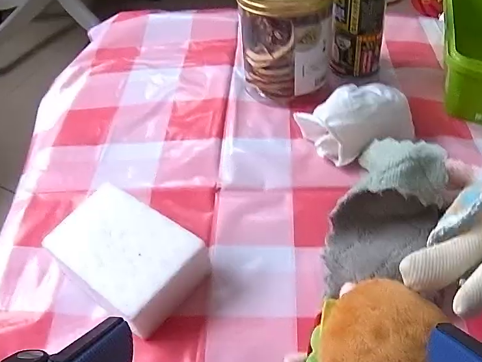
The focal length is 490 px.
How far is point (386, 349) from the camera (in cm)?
20.7
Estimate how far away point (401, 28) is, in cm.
52.6
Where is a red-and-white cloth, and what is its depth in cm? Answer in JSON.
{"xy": [152, 112], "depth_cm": 43.0}
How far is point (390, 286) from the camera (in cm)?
22.8
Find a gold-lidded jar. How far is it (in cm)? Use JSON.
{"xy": [282, 0], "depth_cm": 35.6}
